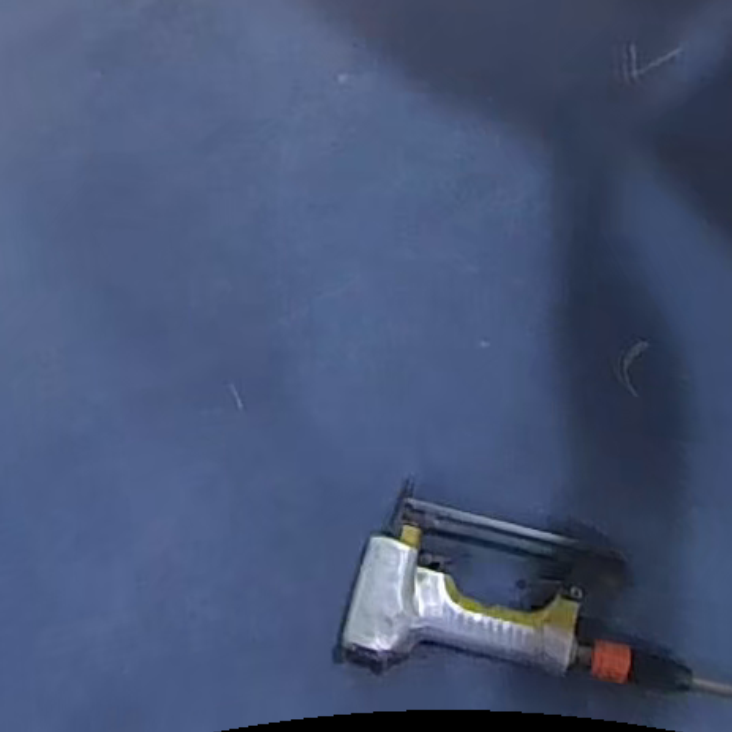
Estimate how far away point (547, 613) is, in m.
0.692
